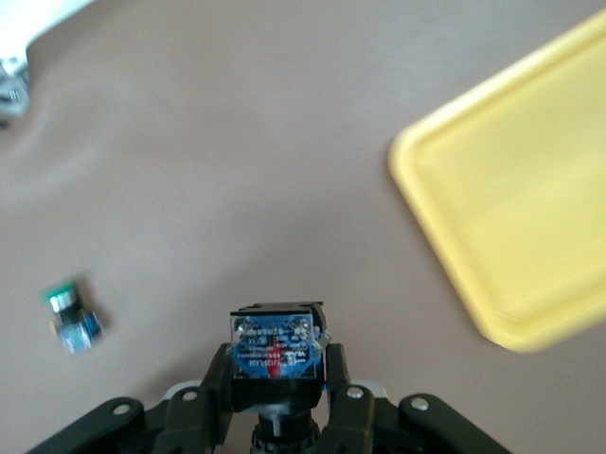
1. what is distance of the button at pixel [272, 346] to the camera
(Unit: inches) A rough figure will do.
5 in
2. what is distance of point [457, 230] to the camera
(Unit: inches) A rough figure will do.
16 in
3. what is distance of point [89, 65] to the camera
(Unit: inches) A rough figure will do.
15 in
4. what is distance of point [411, 163] to the camera
(Unit: inches) A rough figure will do.
15 in
